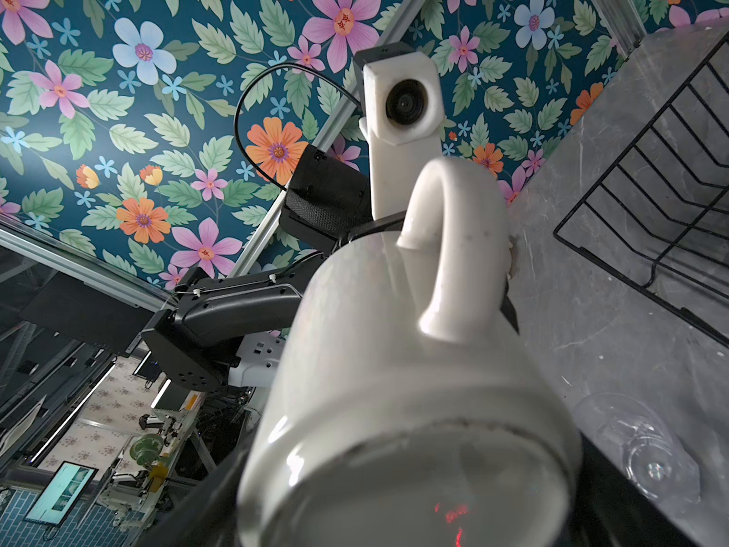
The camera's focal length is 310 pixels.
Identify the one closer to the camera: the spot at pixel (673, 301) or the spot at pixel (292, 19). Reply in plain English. Between the spot at pixel (673, 301) and the spot at pixel (292, 19), the one more in the foreground is the spot at pixel (673, 301).
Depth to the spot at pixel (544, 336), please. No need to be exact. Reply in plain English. The camera is separated from the spot at pixel (544, 336) by 42 centimeters.
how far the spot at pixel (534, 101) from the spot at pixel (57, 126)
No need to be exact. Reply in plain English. Measured point to point, the spot at pixel (534, 101) and the spot at pixel (57, 126) are 90 centimeters apart.
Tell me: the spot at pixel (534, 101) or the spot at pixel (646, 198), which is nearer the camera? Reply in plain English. Of the spot at pixel (534, 101) and the spot at pixel (646, 198), the camera is closer to the spot at pixel (646, 198).
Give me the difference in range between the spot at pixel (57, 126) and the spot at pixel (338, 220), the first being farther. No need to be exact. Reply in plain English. Relative to the camera, the spot at pixel (57, 126) is deeper than the spot at pixel (338, 220) by 36 centimeters.
